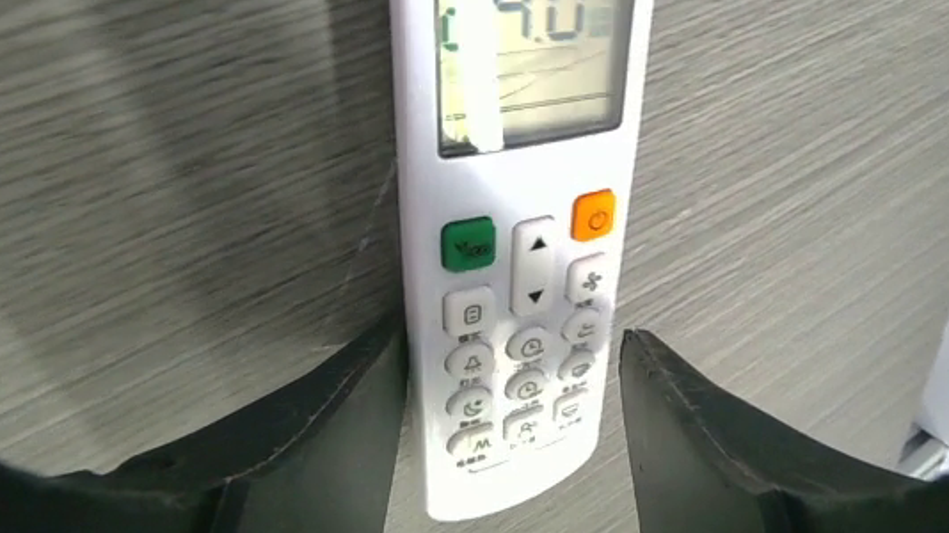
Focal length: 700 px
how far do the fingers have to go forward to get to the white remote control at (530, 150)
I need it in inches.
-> 0.4 inches
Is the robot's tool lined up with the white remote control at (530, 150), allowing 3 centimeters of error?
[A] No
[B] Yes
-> A
